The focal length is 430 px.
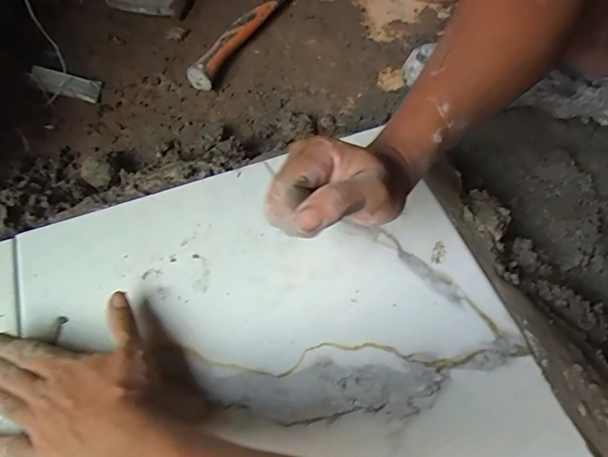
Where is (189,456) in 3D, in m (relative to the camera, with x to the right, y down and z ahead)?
(-0.061, 0.122, 0.227)

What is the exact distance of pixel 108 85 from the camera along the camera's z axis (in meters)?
0.605

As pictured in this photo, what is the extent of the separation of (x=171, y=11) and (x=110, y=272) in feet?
1.546

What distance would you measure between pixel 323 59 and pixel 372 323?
41.6 centimetres

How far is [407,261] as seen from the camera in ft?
1.295

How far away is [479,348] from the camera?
1.173 feet

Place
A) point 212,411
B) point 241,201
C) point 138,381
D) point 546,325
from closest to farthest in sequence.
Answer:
point 138,381 → point 212,411 → point 546,325 → point 241,201

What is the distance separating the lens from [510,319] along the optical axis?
37.3 centimetres

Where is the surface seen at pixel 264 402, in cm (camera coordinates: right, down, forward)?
(-3.1, 13.7, 33.6)

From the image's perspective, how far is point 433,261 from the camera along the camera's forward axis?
39.6cm

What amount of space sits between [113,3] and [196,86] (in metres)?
0.224

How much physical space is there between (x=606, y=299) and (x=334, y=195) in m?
0.345

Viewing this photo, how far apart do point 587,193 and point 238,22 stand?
0.510 m

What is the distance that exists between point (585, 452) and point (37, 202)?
0.554 meters

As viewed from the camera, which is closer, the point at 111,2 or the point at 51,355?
the point at 51,355

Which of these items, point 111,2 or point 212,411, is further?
point 111,2

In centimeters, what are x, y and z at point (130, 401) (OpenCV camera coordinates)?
(-11.6, 11.5, 28.3)

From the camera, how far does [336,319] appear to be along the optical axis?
370mm

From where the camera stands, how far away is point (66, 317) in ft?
1.222

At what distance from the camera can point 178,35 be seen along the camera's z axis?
658mm

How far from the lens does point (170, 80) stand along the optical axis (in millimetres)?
609

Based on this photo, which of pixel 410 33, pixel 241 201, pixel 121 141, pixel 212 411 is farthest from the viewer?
pixel 410 33

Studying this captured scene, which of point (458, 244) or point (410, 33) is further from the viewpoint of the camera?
point (410, 33)
